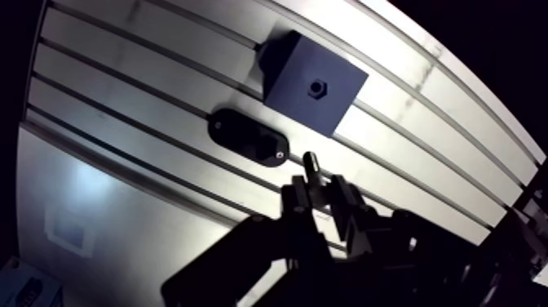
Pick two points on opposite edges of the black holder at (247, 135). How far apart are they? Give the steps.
Actual size: about 4.3 cm
Edges: (239, 153), (256, 120)
Size in the image = sqrt((256 - 239)^2 + (153 - 120)^2) = 37 px
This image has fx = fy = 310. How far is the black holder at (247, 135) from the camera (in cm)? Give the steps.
Distance = focal length * actual size / size in the image = 310 * 4.3 / 37 = 36.0 cm
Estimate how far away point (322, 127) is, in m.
0.30
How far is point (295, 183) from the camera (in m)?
0.17
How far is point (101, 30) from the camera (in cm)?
31.6
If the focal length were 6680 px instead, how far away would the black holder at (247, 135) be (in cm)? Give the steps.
Distance = focal length * actual size / size in the image = 6680 * 4.3 / 37 = 776.3 cm
